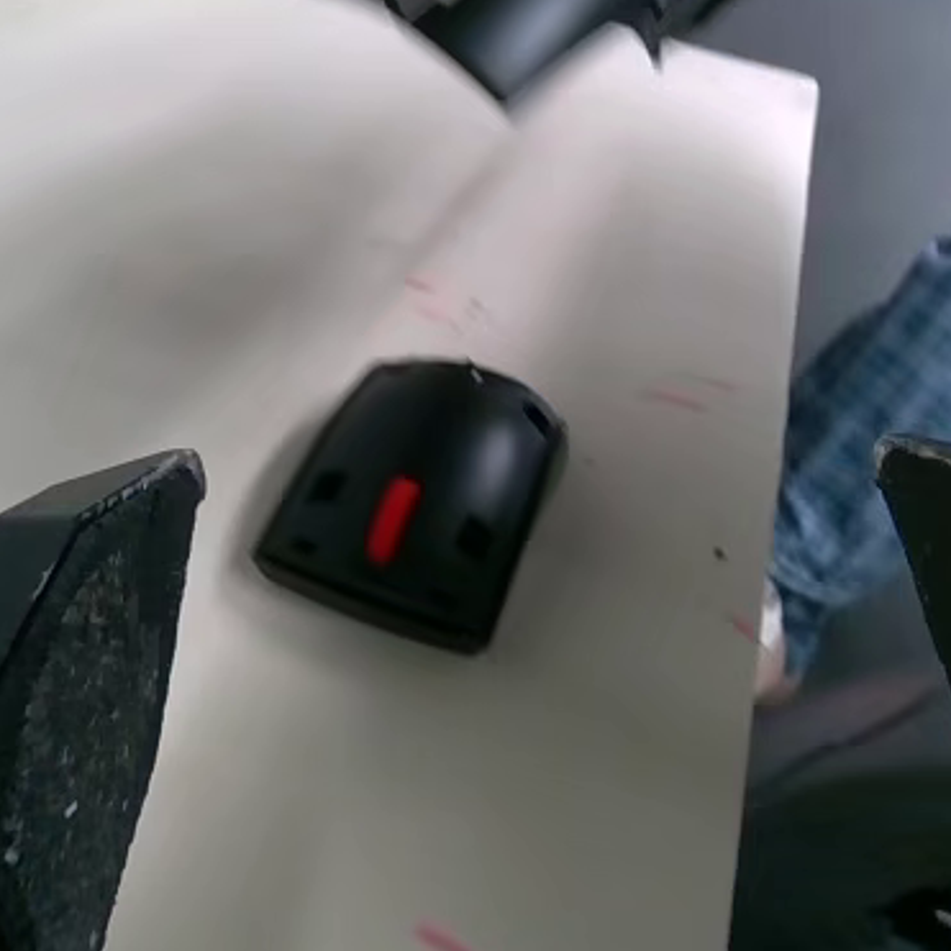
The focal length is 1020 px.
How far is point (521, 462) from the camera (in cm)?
24.8
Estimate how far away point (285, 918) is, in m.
0.168
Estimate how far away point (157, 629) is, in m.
0.091
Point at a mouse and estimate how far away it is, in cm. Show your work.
Pixel: (403, 519)
Opposite edges: (310, 447), (528, 537)
Apparent span = sqrt((528 - 310)**2 + (537 - 447)**2) = 236 px
True span ~ 5.5 cm
Depth = focal length * true span / apparent span = 1020 * 5.5 / 236 = 23.8 cm
